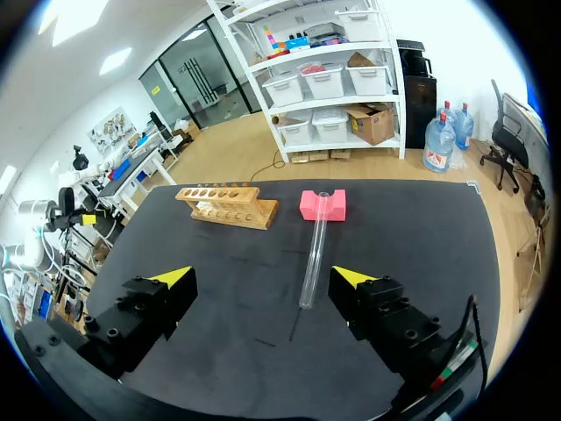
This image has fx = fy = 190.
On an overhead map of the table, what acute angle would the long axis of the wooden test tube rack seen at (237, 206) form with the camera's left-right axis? ~13 deg.
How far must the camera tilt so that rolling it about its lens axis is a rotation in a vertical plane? ~45 deg.
